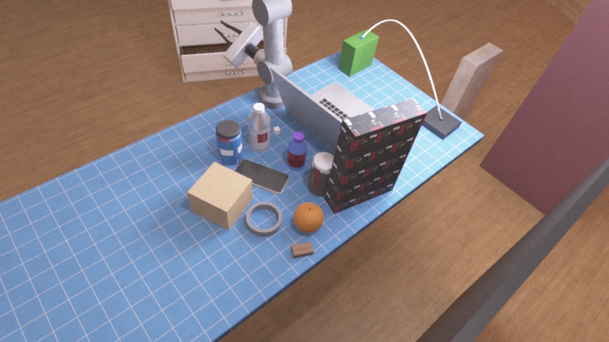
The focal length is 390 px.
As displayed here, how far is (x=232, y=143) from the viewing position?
1067 millimetres

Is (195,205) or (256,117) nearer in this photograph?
(195,205)

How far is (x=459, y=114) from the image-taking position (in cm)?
239.6

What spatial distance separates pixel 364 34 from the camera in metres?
1.390

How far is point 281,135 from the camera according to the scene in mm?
1236

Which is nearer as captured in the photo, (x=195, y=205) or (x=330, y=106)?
(x=195, y=205)

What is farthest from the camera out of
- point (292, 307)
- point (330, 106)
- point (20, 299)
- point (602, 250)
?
point (602, 250)

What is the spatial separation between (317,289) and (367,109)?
0.930 metres

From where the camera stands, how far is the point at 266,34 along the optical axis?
1.128 m

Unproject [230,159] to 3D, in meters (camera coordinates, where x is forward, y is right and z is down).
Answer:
(1.117, -0.212, -0.032)

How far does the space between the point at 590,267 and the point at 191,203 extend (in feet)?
6.915

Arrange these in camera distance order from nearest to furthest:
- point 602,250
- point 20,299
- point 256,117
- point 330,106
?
point 20,299, point 256,117, point 330,106, point 602,250

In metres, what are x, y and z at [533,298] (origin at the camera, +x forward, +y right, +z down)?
(1.908, 1.111, 0.619)

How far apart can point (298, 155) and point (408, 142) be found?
306mm

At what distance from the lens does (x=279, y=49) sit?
1164mm

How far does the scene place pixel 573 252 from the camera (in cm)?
209.1

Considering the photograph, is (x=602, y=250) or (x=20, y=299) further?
(x=602, y=250)

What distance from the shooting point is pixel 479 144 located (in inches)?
100.17

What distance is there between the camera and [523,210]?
2.237 meters

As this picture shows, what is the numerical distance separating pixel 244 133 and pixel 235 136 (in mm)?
170

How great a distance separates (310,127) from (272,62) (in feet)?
0.756

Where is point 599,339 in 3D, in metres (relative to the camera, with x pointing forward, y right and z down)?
(1.809, 1.361, 0.778)

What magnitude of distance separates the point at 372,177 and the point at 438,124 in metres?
0.422
